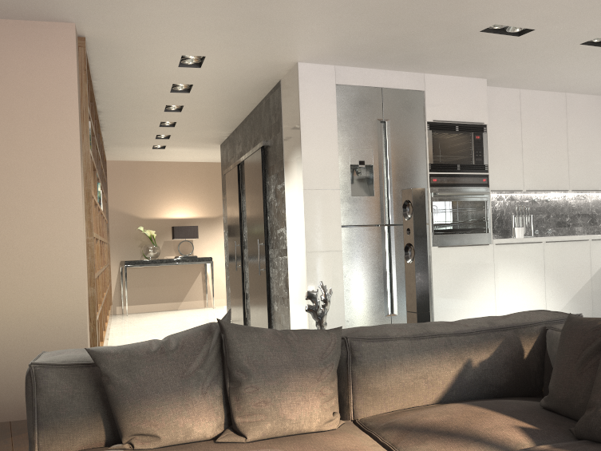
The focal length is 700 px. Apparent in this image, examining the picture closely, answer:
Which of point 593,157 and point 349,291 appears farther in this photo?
point 593,157

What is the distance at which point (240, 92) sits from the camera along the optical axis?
22.5 feet

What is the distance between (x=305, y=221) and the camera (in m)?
5.70

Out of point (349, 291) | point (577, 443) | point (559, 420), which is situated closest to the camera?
point (577, 443)

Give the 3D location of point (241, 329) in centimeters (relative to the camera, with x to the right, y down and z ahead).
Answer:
(-19, 34, 228)

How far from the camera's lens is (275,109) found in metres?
6.57

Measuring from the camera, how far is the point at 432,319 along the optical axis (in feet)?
20.2

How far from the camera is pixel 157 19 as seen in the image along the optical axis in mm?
4610

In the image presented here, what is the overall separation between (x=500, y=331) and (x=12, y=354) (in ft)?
10.4

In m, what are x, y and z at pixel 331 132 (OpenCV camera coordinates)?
(0.26, -0.77, 5.83)

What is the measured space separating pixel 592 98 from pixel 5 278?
594cm

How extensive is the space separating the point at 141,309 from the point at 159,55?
7.03 m

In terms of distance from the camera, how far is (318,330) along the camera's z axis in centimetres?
247

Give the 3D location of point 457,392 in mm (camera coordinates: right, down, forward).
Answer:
(589, 626, 2584)

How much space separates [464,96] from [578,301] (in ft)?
7.74

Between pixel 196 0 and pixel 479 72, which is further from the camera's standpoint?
pixel 479 72

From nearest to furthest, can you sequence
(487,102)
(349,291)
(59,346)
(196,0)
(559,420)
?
(559,420) < (196,0) < (59,346) < (349,291) < (487,102)

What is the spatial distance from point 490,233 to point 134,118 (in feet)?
13.6

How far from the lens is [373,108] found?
5.98 meters

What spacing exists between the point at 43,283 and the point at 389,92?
126 inches

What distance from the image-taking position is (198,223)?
12205mm

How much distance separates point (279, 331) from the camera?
237 centimetres

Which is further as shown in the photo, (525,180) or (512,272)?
(525,180)
